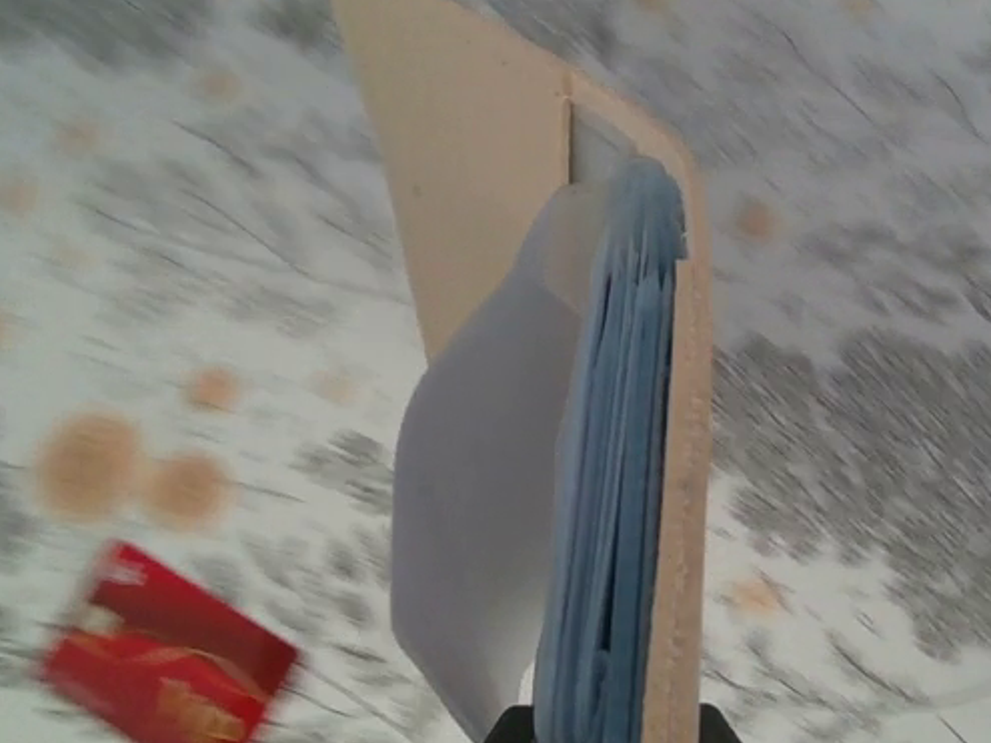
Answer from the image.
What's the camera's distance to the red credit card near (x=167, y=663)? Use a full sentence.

From the viewpoint of this photo, the red credit card near (x=167, y=663) is 29 cm away.

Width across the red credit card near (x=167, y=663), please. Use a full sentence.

Edge to edge, the red credit card near (x=167, y=663) spans 5 cm.

